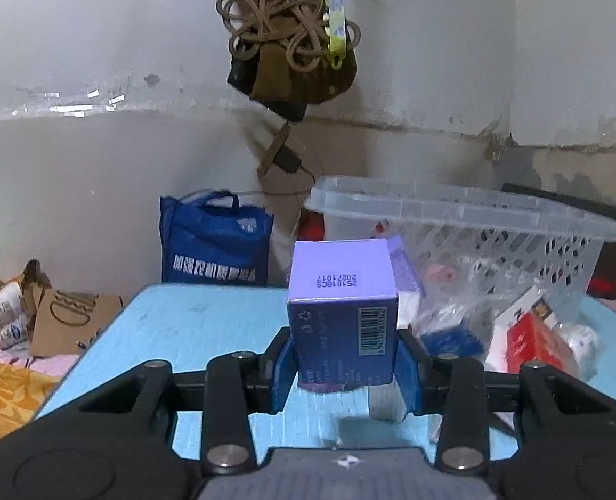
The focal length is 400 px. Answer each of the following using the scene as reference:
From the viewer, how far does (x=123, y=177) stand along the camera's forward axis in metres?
0.879

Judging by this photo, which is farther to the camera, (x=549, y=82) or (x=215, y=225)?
(x=549, y=82)

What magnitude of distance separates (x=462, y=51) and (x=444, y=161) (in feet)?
1.294

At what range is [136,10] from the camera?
0.777 meters

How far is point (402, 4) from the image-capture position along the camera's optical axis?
1.028 metres

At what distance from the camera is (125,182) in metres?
0.883

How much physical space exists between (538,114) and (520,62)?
0.228 m

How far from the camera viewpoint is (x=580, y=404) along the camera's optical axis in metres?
0.073

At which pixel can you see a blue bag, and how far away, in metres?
[214, 237], 0.858 metres

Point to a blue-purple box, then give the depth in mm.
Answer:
(341,317), 125 mm

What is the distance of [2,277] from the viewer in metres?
0.802

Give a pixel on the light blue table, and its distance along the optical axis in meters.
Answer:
(194, 322), 0.362 meters

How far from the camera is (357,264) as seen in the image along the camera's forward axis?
0.136m

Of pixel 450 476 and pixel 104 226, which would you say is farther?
pixel 104 226

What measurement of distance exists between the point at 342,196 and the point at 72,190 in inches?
32.11

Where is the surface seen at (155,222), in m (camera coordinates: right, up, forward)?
(-0.380, 0.068, 0.936)

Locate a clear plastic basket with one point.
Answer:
(478,231)

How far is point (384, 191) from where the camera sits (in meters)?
0.452

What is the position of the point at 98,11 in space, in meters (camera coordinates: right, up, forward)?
(-0.525, 0.572, 0.739)

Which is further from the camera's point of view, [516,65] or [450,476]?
[516,65]

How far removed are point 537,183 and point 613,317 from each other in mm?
965
